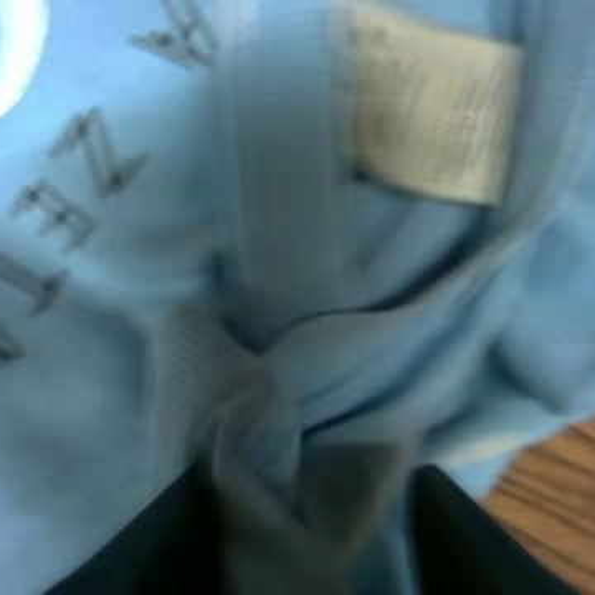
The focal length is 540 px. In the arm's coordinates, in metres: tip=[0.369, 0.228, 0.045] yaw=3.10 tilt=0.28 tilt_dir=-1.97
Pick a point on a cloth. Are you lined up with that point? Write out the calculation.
Cloth: at (113, 291)
Where the gripper would land: (293, 396)
Offset right in the image ≈ -0.046 m
Offset up in the image ≈ 0.028 m
Image right, in the arm's axes = (cos(yaw), sin(yaw)) = (cos(3.10), sin(3.10)) = (-0.999, 0.042)
Image up, in the arm's axes = (-sin(yaw), cos(yaw)) = (-0.042, -0.999)
Move = offset right * image right + offset up * image up = -0.046 * (-0.999, 0.042) + 0.028 * (-0.042, -0.999) = (0.045, -0.030) m
Target = tip + move = (0.369, 0.228) + (0.045, -0.030) = (0.414, 0.198) m
Length of the move = sqrt(0.045^2 + (-0.030)^2) = 0.054 m
Lined up (within 0.02 m)? 0.054 >= 0.02, so no
